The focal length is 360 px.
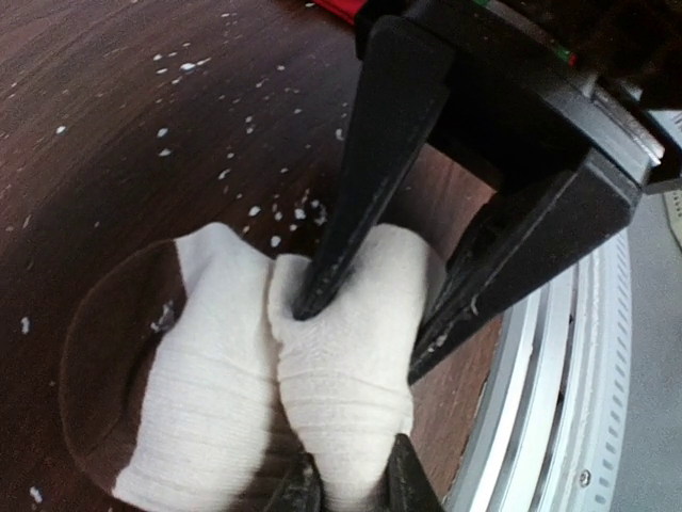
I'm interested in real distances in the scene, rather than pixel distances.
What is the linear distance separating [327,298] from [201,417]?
0.138 ft

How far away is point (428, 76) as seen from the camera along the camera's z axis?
0.218 ft

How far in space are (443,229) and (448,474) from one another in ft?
0.343

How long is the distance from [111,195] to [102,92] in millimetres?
50

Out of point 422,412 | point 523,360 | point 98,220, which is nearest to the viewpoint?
point 98,220

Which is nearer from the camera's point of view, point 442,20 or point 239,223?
point 442,20

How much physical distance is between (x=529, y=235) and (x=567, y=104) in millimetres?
31

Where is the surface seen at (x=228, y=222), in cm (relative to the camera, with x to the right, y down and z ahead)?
(-4.1, -1.5, 11.6)

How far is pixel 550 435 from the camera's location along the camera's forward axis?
0.147 meters

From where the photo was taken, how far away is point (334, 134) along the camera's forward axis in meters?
0.150

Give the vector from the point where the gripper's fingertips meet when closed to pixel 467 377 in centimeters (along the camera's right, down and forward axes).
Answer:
(4.7, -0.7, 4.4)

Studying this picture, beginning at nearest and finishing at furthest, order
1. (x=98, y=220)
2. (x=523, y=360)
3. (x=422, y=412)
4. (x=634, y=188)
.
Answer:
1. (x=634, y=188)
2. (x=98, y=220)
3. (x=422, y=412)
4. (x=523, y=360)

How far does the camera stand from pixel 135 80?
0.382 ft

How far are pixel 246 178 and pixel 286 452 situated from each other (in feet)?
0.303

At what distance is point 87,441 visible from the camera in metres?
0.071

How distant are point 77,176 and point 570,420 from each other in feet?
0.810

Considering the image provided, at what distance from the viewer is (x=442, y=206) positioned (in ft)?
0.540

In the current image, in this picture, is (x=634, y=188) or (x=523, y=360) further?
(x=523, y=360)

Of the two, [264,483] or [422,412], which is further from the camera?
[422,412]

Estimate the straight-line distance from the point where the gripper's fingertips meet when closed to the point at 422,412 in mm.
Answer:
39

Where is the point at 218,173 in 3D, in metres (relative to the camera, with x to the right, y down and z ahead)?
(-0.047, -0.033, 0.120)

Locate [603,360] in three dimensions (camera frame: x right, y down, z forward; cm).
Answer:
(16.0, 6.0, 18.3)

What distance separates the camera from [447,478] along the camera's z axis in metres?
0.118

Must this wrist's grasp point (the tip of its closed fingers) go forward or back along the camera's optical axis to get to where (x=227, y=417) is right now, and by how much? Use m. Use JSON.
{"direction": "back", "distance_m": 0.017}

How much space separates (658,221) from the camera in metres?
0.353

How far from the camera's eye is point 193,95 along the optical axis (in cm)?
12.6

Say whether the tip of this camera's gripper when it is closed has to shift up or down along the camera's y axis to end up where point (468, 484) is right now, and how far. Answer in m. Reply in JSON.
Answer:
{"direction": "down", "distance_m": 0.037}
